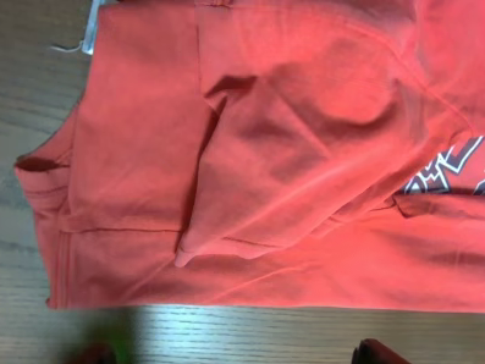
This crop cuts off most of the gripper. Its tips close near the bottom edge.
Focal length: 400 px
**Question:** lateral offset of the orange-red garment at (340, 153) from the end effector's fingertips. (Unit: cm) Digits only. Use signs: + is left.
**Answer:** -7.1

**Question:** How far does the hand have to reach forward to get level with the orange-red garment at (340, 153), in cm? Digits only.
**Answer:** 19.0

